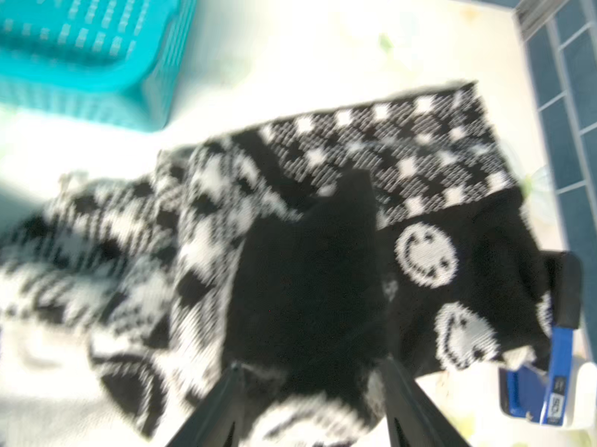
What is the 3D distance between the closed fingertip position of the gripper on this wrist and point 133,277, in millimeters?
165

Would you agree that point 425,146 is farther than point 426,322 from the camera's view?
Yes

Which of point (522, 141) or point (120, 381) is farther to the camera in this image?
point (522, 141)

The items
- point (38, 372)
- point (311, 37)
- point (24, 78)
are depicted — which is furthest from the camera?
point (311, 37)

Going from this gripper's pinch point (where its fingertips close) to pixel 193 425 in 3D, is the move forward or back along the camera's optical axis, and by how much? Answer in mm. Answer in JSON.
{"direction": "back", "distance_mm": 29}

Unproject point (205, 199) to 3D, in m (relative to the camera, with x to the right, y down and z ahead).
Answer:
(-0.075, -0.018, 0.208)

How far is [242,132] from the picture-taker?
0.866ft

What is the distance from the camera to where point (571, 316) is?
0.215 metres

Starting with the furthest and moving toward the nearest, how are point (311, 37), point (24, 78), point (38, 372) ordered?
point (311, 37), point (38, 372), point (24, 78)

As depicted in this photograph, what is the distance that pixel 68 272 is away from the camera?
20.4cm

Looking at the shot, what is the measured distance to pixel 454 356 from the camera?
226mm

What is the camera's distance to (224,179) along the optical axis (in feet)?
0.752

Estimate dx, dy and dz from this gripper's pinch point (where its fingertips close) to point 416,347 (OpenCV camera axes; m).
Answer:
(0.107, 0.055, 0.134)

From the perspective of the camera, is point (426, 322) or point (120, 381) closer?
point (120, 381)

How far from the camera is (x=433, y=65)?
335mm

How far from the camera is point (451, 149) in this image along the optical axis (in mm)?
291

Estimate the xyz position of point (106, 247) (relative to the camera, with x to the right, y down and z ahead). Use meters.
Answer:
(-0.165, 0.019, 0.220)

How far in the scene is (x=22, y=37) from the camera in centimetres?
25.4

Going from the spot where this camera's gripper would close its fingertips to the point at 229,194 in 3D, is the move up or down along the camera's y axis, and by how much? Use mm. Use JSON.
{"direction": "up", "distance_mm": 76}

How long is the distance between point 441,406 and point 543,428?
0.116m

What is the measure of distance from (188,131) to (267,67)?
0.116 meters

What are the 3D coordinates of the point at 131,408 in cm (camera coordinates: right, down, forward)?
(-11.3, 11.7, 17.0)

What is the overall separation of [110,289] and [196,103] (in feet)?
0.600

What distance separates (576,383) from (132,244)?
41.6cm

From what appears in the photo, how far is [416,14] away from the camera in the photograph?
0.352 meters

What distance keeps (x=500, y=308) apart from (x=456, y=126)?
20.3cm

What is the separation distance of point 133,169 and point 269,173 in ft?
0.415
